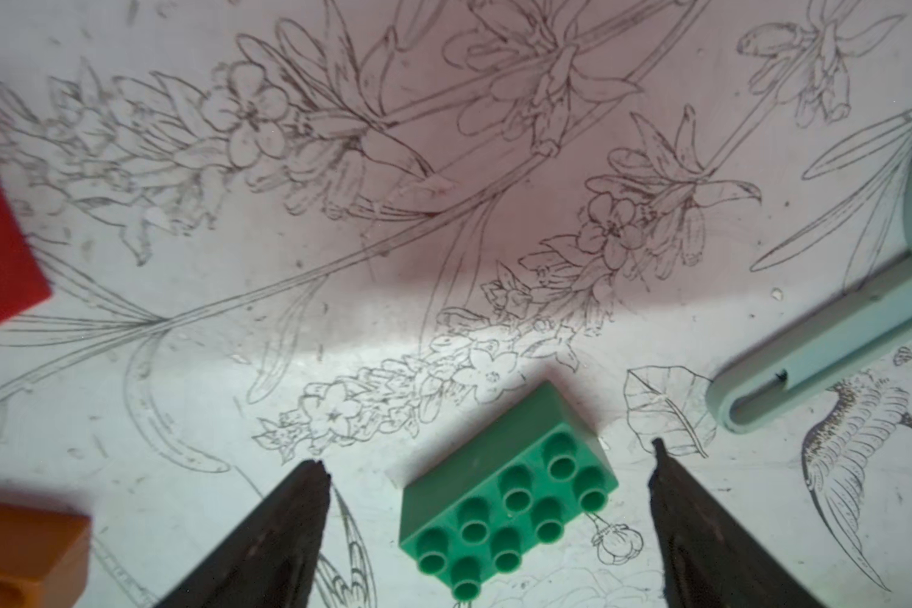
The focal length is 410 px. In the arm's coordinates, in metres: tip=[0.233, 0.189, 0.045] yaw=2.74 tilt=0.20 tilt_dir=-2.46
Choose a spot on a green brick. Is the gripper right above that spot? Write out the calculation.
Green brick: pixel (498, 499)
Spot straight below the gripper: (477, 381)
Error right in the image ≈ 0.005 m
Error up in the image ≈ -0.026 m
Image right, in the arm's axes = (cos(yaw), sin(yaw)) = (cos(2.74), sin(2.74)) = (-0.920, 0.391)
Image up, in the arm's axes = (-sin(yaw), cos(yaw)) = (-0.391, -0.920)
Move = error right * image right + error up * image up = 0.005 * (-0.920, 0.391) + (-0.026) * (-0.391, -0.920) = (0.006, 0.026) m
New position = tip + move = (0.233, 0.189) + (0.006, 0.026) = (0.239, 0.215) m
Distance to move = sqrt(0.006^2 + 0.026^2) = 0.027 m
Lined up (within 0.02 m)? 0.027 >= 0.02, so no
